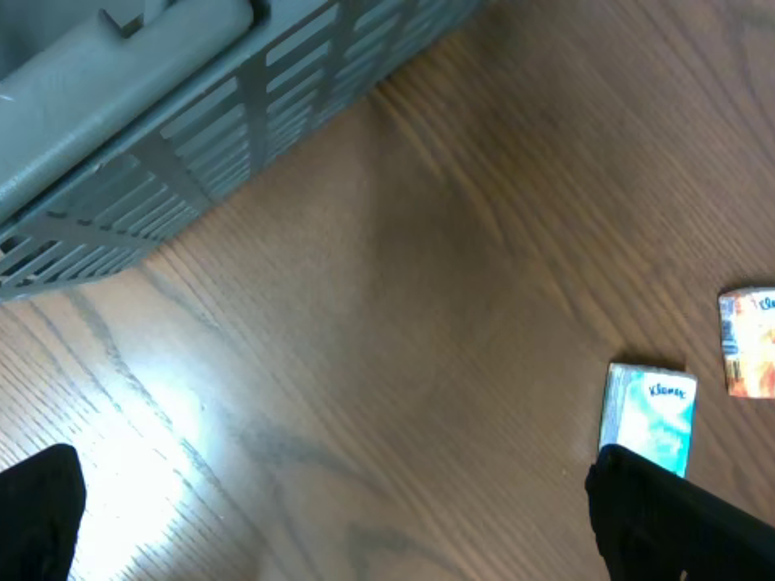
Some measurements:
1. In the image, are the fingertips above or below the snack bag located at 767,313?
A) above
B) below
B)
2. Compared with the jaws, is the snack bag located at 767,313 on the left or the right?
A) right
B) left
A)
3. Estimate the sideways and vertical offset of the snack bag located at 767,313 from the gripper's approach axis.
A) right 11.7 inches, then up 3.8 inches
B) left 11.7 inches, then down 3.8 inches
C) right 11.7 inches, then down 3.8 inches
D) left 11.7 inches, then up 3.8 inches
C)
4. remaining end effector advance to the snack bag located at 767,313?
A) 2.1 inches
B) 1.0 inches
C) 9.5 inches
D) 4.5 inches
C)
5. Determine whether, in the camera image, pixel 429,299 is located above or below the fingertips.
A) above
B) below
A)
